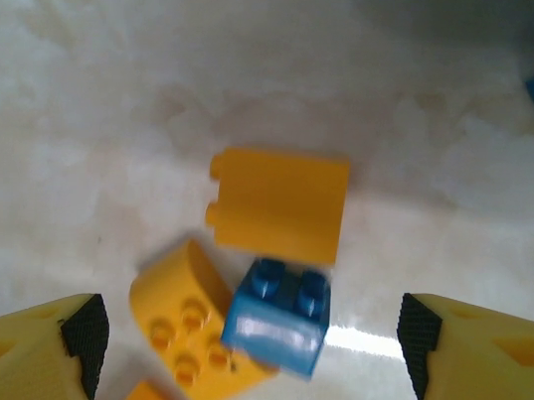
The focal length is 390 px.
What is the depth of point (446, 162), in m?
0.136
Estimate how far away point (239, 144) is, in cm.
15.1
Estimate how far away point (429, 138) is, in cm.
13.6
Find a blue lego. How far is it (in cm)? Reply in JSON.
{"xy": [276, 316], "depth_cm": 12.3}
